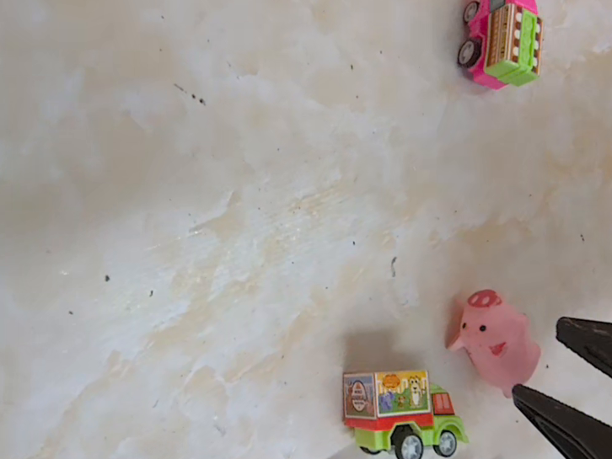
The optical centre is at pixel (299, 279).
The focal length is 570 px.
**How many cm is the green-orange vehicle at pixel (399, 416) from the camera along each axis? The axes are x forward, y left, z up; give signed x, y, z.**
(24.3, -4.7, -5.8)

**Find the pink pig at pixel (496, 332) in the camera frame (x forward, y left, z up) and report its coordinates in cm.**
(26.8, -9.8, -2.7)

